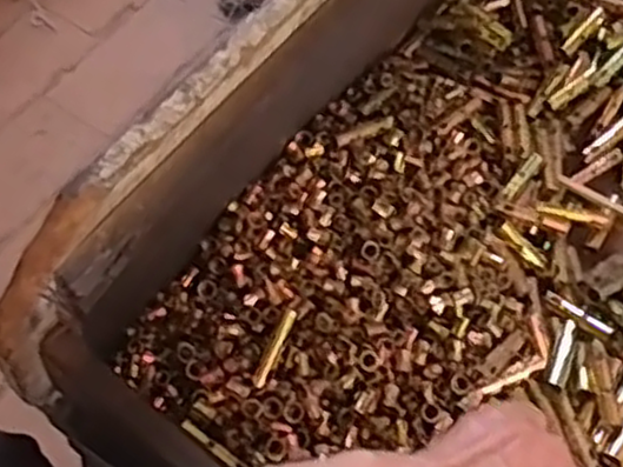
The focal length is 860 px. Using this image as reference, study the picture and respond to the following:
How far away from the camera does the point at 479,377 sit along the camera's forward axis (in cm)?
44.1

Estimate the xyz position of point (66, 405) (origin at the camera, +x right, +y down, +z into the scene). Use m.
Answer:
(-0.128, 0.089, 0.449)

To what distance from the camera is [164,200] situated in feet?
1.175

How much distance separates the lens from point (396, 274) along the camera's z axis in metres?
0.451

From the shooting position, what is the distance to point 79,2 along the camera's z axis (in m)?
1.083

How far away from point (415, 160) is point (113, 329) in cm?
18.9

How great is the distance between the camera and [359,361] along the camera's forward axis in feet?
1.416

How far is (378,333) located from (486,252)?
0.256 ft

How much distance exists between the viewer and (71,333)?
37.3 cm

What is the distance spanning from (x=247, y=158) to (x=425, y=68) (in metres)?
0.163

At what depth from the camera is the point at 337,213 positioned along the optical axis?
1.478ft

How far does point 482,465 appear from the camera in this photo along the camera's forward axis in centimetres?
34.9

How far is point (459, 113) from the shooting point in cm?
50.1

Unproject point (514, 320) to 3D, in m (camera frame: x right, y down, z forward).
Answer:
(0.102, 0.043, 0.466)

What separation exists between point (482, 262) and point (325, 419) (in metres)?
0.124

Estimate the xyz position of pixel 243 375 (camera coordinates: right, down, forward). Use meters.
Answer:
(-0.033, 0.065, 0.410)
